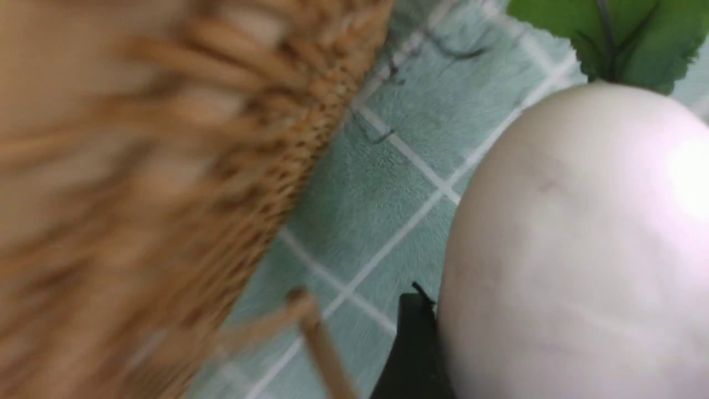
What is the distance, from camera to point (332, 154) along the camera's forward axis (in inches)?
6.81

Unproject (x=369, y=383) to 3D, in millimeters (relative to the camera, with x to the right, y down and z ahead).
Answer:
(4, 67, 189)

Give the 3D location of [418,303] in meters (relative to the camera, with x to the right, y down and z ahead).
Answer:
(0.013, 0.021, 0.107)

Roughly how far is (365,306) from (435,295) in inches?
1.01

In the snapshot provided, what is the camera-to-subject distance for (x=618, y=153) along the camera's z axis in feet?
0.267

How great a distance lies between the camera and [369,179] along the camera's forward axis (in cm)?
17.5

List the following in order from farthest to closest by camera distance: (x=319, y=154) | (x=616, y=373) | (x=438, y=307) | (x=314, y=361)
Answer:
(x=314, y=361) → (x=319, y=154) → (x=438, y=307) → (x=616, y=373)

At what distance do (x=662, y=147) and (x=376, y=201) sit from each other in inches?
4.13

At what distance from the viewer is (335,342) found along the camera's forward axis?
0.186 metres

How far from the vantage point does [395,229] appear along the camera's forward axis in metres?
0.178

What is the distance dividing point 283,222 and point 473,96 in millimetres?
78

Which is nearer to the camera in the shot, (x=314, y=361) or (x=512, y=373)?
(x=512, y=373)

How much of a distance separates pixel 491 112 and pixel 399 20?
0.140 feet

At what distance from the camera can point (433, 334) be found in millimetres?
94

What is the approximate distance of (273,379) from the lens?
0.624 feet

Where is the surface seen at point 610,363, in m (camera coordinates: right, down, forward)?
(0.039, 0.024, 0.078)

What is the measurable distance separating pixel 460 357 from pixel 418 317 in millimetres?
11

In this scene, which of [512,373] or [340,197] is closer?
[512,373]

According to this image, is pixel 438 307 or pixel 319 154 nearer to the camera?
pixel 438 307

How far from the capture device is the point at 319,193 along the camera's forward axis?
17.6 cm

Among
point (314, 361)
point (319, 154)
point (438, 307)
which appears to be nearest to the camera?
point (438, 307)

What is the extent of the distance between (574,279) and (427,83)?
102 mm

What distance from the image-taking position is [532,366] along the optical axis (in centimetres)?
8.2
